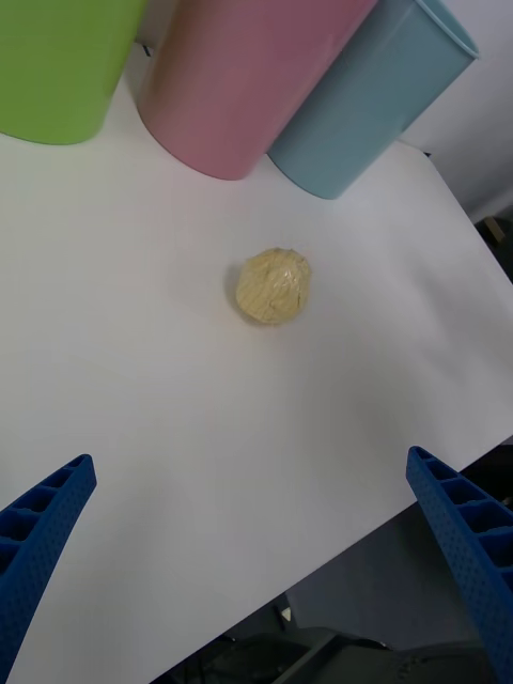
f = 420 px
Q1. Let me check the distance from the point at (141, 160) to the point at (78, 430).
A: 7.9 inches B: 15.5 inches C: 11.0 inches D: 5.6 inches
A1. C: 11.0 inches

Q2. Let me check the distance from the point at (153, 296) to the point at (332, 634).
A: 9.2 inches B: 19.4 inches
A2. B: 19.4 inches

Q3. Let me check the distance from the point at (253, 11) to the point at (262, 578).
A: 8.1 inches B: 33.8 inches C: 16.5 inches
A3. C: 16.5 inches

Q4. distance camera the point at (78, 430)
A: 3.4 inches B: 10.1 inches C: 5.9 inches
A4. B: 10.1 inches

Q5. Is the distance from the camera to the point at (332, 634) greater than the distance to the point at (253, 11)?
A: No B: Yes
A5. B: Yes

Q6. Could you estimate how far the point at (153, 296) is from the camera?
A: 47.7 inches B: 13.2 inches C: 90.5 inches D: 25.1 inches
A6. B: 13.2 inches

